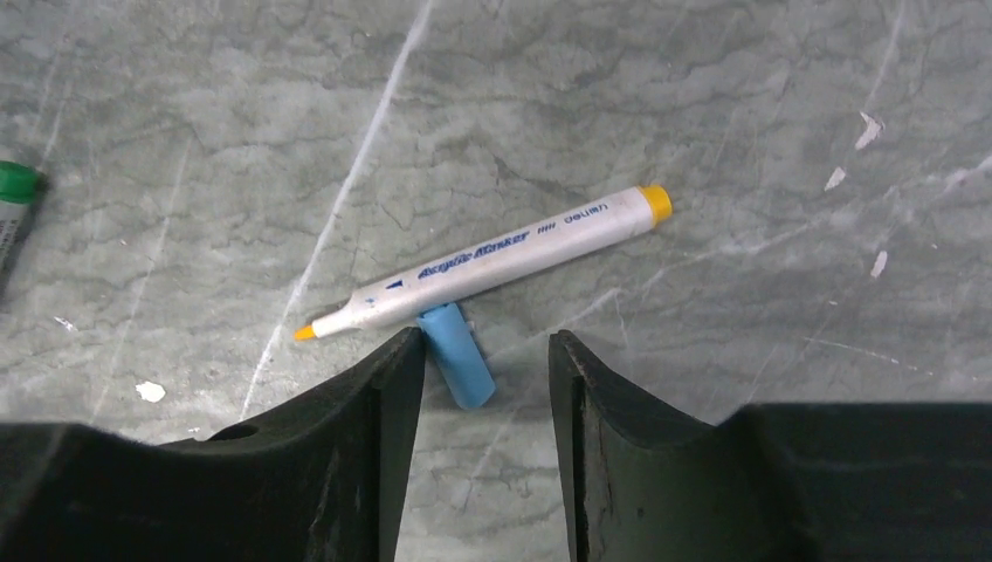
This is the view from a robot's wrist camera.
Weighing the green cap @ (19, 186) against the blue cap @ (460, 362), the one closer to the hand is the blue cap.
